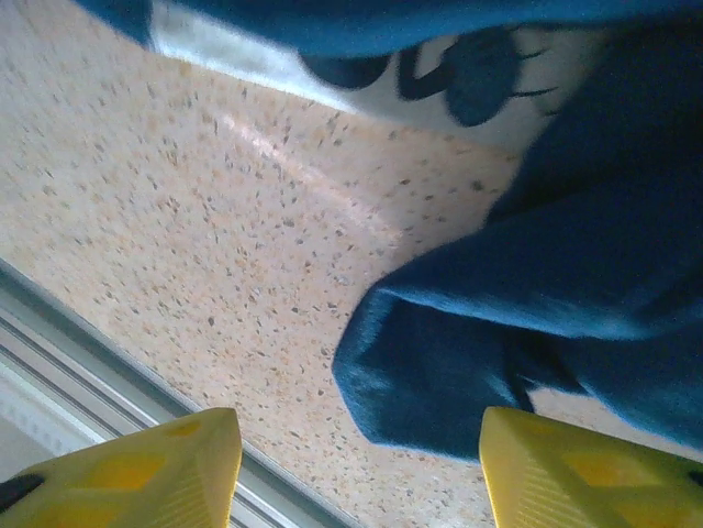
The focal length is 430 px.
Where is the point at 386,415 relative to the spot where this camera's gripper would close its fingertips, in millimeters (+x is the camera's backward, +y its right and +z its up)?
(-49, 10, -14)

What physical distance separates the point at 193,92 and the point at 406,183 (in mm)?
83

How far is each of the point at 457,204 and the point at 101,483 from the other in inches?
4.56

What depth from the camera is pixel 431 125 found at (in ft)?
0.419

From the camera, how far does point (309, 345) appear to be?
0.189 meters

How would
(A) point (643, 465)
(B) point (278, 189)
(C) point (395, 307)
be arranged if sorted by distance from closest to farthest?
(A) point (643, 465) → (C) point (395, 307) → (B) point (278, 189)

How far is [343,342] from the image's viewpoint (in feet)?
0.443

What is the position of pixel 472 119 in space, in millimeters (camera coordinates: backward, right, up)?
(-121, 34, 42)

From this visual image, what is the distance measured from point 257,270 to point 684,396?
0.487 feet

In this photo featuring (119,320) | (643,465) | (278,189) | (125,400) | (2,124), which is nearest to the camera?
(643,465)

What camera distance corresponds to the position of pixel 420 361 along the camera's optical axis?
131 mm

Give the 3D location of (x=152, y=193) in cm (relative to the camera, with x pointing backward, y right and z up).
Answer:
(-18.0, -8.5, 3.2)

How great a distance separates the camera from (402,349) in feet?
0.429

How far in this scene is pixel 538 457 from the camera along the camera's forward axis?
67mm

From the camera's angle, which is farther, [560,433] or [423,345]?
[423,345]

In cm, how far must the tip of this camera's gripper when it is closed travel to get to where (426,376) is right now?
4.4

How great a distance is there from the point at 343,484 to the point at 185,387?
10.1cm

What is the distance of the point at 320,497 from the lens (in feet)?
0.788

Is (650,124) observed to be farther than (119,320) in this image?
No

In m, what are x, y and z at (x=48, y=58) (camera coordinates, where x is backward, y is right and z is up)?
(-0.167, -0.119, 0.082)

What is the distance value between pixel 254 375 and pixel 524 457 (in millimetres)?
162

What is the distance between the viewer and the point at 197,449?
72mm

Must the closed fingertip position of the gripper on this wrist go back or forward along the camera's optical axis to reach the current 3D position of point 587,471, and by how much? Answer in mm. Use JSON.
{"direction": "back", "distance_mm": 23}

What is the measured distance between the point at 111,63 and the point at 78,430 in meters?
0.263

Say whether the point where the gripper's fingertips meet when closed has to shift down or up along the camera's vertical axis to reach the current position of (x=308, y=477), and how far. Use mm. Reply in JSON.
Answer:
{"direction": "down", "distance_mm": 81}

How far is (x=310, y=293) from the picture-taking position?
6.92 inches
